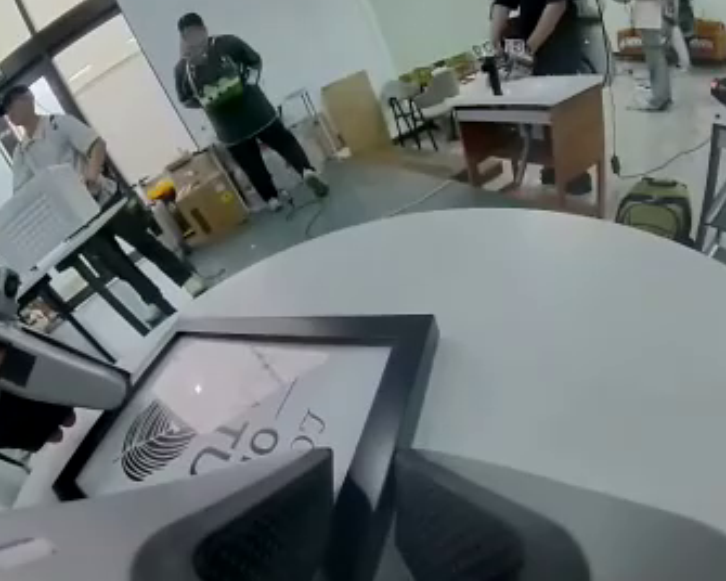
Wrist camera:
### Please tell me the depth of point (308, 27) as seen from the camera. A rough figure will do.
9 feet

### Point (633, 141) is how far from the camera? A rough figure will do.
6 feet

### Farther one, point (354, 155) or point (148, 421)?
Point (354, 155)

### What distance is point (228, 246) from the camera at? A rough figure will do.
8 feet

### I need to know if point (575, 252) is closer than 1 foot to the camera.
Yes

